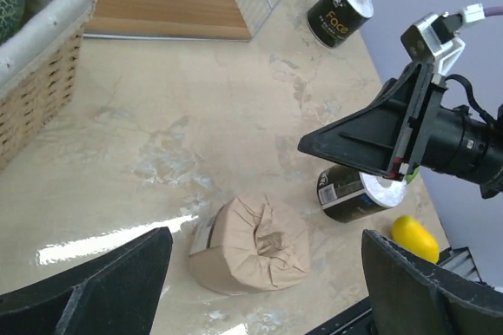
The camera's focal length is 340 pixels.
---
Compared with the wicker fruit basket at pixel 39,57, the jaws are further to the right in the image.
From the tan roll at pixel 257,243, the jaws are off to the right as seen in the photo.
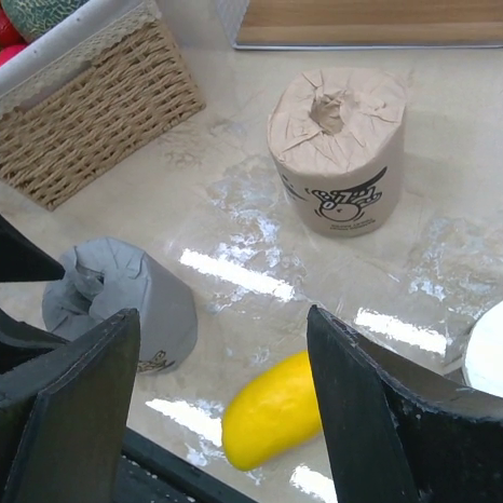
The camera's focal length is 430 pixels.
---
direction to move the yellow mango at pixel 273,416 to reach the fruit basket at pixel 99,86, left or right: left
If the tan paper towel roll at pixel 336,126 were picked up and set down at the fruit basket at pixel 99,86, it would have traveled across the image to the left.
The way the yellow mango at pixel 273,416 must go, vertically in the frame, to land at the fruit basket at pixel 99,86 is up.
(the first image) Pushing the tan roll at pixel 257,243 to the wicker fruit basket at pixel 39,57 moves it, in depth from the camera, closer
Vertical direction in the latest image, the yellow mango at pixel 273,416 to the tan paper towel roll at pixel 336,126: up.
